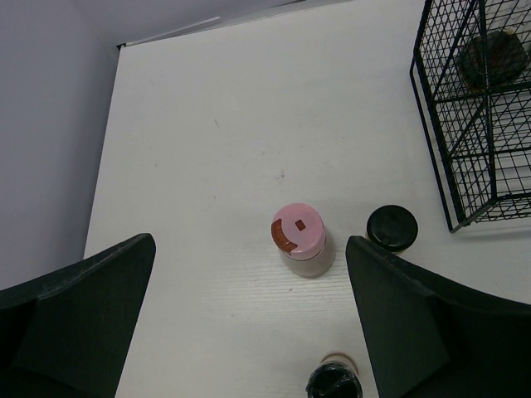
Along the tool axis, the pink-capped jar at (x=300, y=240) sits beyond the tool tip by 7 cm.
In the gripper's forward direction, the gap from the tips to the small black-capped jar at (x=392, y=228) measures 7 cm.
